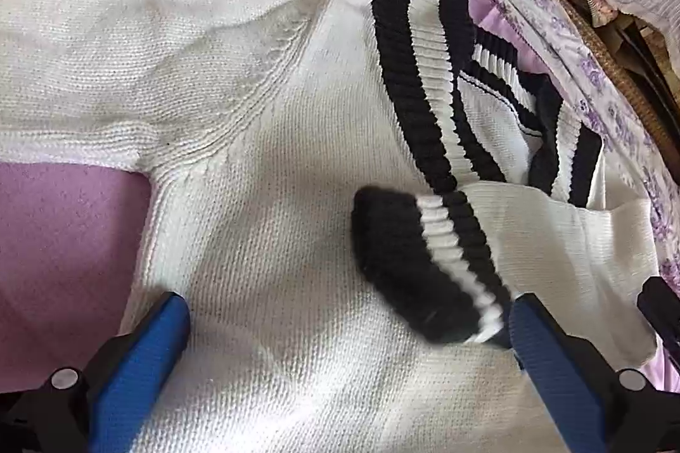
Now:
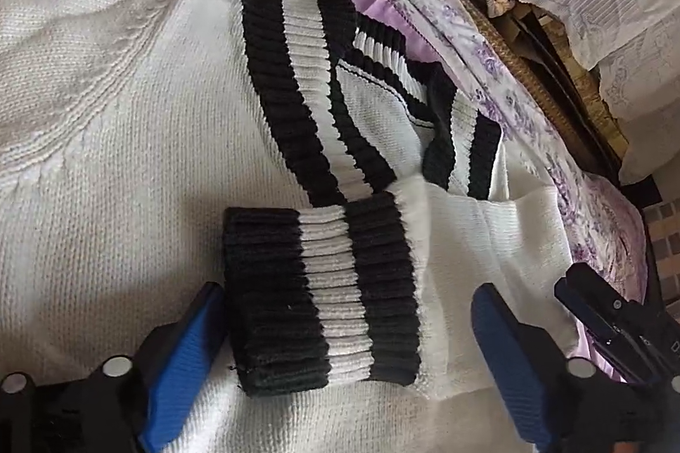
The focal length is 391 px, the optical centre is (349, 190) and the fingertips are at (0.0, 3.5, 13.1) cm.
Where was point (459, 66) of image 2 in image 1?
[565, 77]
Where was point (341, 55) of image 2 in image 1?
[462, 66]
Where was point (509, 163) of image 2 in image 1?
[608, 174]
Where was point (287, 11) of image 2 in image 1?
[413, 25]
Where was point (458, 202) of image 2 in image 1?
[558, 207]
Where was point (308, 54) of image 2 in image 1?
[433, 65]
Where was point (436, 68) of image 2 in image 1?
[544, 80]
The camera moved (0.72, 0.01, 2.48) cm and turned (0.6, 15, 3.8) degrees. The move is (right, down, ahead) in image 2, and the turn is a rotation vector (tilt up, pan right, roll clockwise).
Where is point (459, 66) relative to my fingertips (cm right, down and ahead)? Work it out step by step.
In image 1: (565, 77)
Lens distortion: too large to triangulate
Depth ≈ 33.2 cm
Right of the camera ≈ 10.0 cm
Down from the camera ≈ -11.3 cm
Offset = (right, down, depth) − fingertips = (10.0, -11.3, 33.2) − (0.0, 3.5, 13.1) = (10.0, -14.8, 20.1) cm
If I closed now, would that point be between the fingertips? no
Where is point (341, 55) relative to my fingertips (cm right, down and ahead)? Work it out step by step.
In image 1: (462, 66)
Lens distortion: too large to triangulate
Depth ≈ 20.3 cm
Right of the camera ≈ -0.4 cm
Down from the camera ≈ -7.3 cm
Offset = (right, down, depth) − fingertips = (-0.4, -7.3, 20.3) − (0.0, 3.5, 13.1) = (-0.4, -10.8, 7.2) cm
If I closed now, would that point be between the fingertips? no
